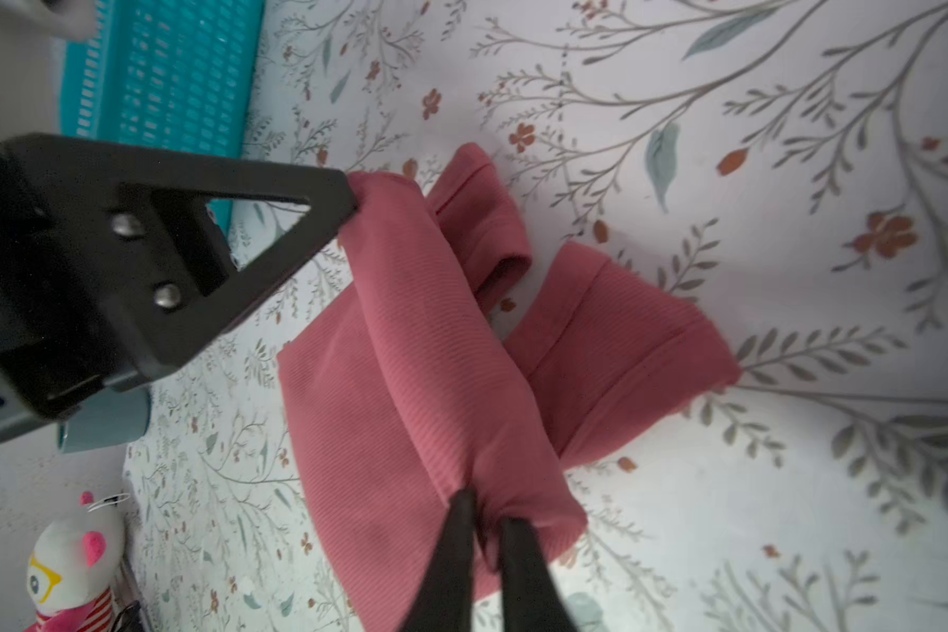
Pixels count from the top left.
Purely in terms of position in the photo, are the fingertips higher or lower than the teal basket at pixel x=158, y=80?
lower
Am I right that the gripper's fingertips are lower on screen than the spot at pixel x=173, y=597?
no
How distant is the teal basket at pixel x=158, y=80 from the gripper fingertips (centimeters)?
41.3cm
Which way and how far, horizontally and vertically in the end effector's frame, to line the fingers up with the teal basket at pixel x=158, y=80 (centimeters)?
left: 27.3cm, up: 11.4cm
